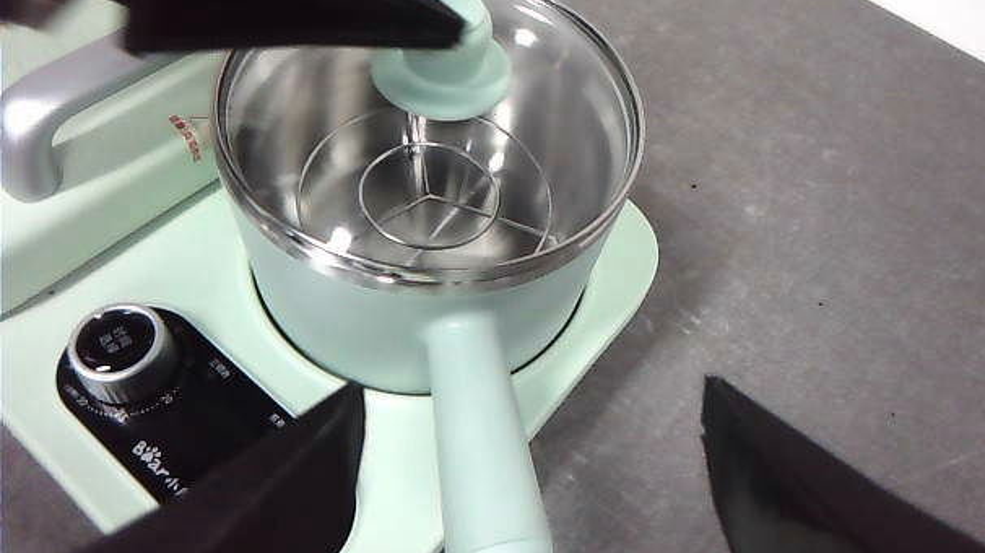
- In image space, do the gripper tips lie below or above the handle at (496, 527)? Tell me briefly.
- In the shot, the gripper tips are above the handle at (496, 527).
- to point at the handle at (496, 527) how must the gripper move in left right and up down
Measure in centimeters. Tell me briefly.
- The move is 1.1 cm to the left and 8.3 cm down.
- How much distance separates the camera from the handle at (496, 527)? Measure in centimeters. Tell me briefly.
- The camera is 21.0 cm from the handle at (496, 527).
